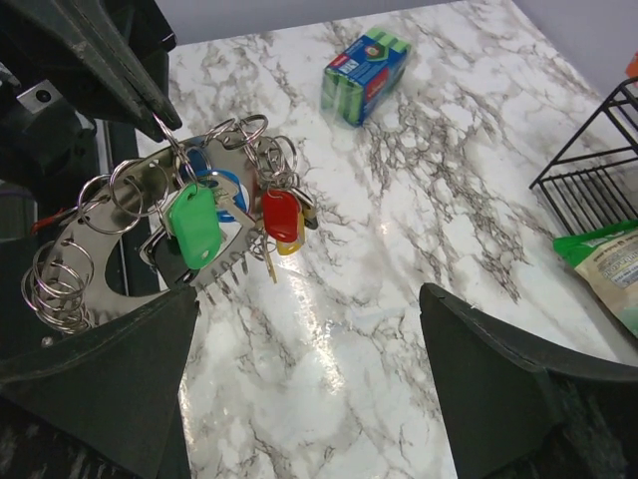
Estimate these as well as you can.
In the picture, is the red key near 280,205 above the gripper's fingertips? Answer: Yes.
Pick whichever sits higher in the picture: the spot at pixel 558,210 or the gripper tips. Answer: The spot at pixel 558,210 is higher in the picture.
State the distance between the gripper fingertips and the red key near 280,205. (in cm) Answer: 6.8 centimetres away.
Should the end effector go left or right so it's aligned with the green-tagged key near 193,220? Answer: Left!
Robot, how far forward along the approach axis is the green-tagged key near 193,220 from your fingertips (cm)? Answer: 3.2 centimetres more.
